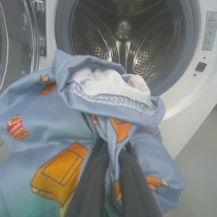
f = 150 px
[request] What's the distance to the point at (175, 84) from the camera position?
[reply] The camera is 39.9 centimeters from the point at (175, 84).
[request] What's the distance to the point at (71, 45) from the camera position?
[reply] The camera is 39.3 centimeters from the point at (71, 45).
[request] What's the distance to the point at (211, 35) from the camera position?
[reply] The camera is 31.9 centimeters from the point at (211, 35).
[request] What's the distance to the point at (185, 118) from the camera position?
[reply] The camera is 43.8 centimeters from the point at (185, 118).
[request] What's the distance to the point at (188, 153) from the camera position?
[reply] The camera is 74.4 centimeters from the point at (188, 153).
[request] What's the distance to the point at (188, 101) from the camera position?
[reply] The camera is 41.0 centimeters from the point at (188, 101).
